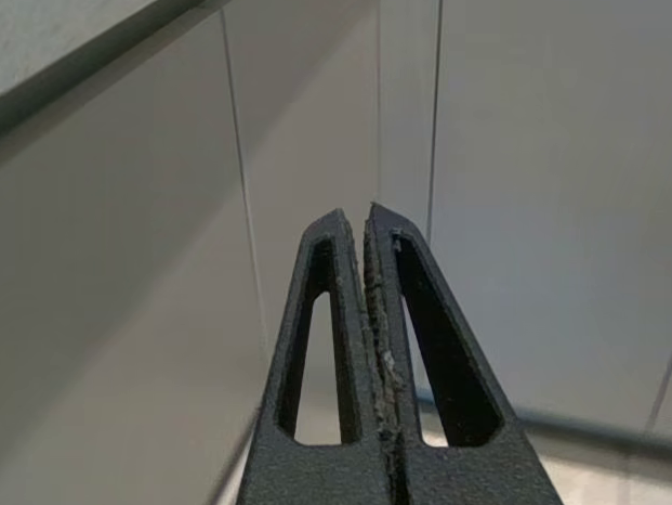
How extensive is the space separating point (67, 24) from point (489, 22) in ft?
1.783

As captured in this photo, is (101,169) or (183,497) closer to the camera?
(101,169)

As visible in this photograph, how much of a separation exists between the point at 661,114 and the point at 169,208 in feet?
1.802

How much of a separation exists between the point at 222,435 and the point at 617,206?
518 mm

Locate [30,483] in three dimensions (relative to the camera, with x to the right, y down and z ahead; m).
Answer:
(-0.143, 0.108, 0.314)

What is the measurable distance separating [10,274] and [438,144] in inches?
23.72

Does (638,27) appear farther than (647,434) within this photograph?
No

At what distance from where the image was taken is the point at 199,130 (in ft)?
1.342

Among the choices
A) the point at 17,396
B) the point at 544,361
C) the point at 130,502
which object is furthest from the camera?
the point at 544,361

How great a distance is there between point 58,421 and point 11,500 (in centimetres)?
4.0

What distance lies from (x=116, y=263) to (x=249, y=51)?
17.7 cm

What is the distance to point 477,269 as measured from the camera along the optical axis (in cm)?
89.9

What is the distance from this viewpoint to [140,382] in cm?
39.4

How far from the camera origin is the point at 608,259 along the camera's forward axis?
33.07 inches

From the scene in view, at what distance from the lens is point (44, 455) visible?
12.64 inches

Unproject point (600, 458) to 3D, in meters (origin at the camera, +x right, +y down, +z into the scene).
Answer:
(0.371, 0.292, 1.007)

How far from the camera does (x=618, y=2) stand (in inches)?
26.48

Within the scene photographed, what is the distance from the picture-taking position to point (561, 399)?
0.994 metres

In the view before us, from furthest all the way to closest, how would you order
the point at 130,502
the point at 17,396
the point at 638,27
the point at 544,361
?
the point at 544,361 > the point at 638,27 > the point at 130,502 > the point at 17,396

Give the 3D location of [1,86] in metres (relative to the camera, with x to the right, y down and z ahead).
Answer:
(-0.115, -0.057, 0.231)

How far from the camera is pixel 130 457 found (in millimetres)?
398

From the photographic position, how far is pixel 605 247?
83.1cm
